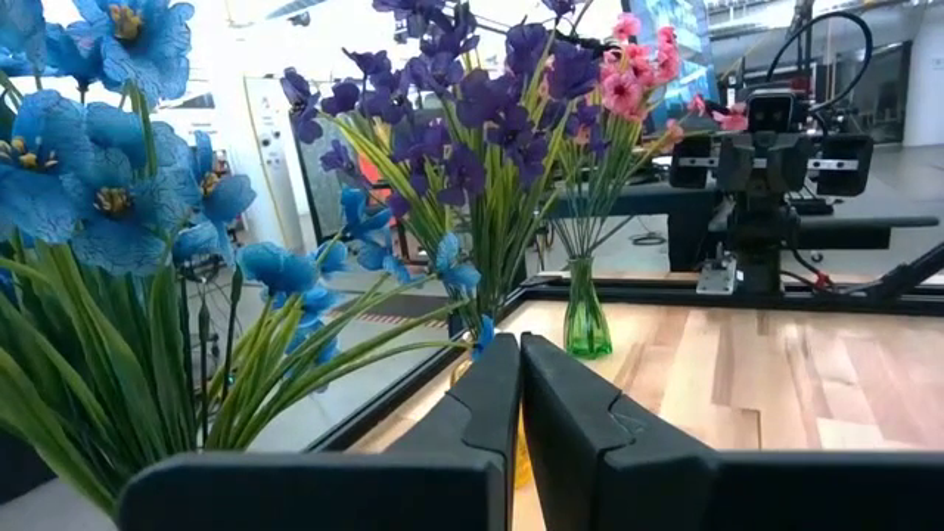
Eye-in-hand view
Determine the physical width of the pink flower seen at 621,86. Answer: 3.6 centimetres
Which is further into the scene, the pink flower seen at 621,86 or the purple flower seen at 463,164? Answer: the pink flower
